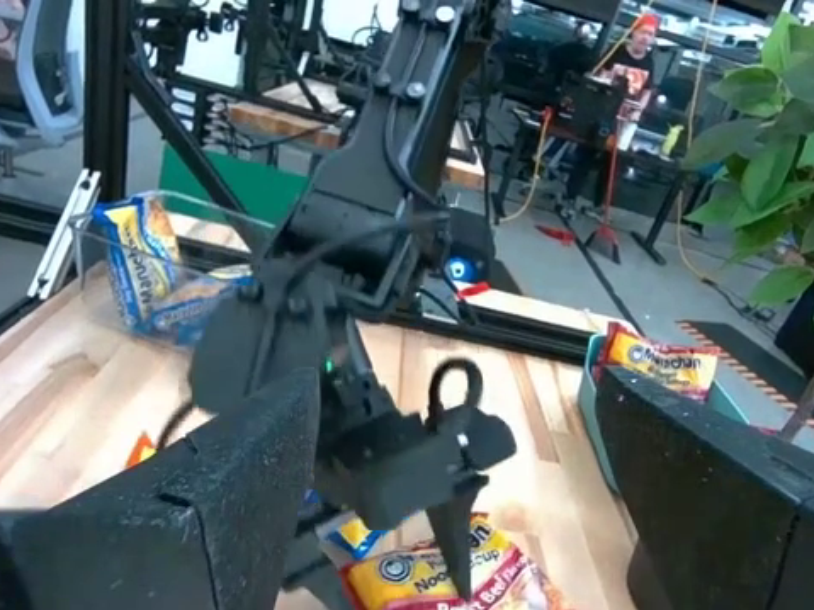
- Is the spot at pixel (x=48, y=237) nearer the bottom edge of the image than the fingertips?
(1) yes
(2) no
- 2
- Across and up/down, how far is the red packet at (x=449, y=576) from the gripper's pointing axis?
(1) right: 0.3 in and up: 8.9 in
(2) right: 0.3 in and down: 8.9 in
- 2
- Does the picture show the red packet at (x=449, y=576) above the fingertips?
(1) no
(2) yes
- 1
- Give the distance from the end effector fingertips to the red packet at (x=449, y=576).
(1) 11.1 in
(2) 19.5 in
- 1
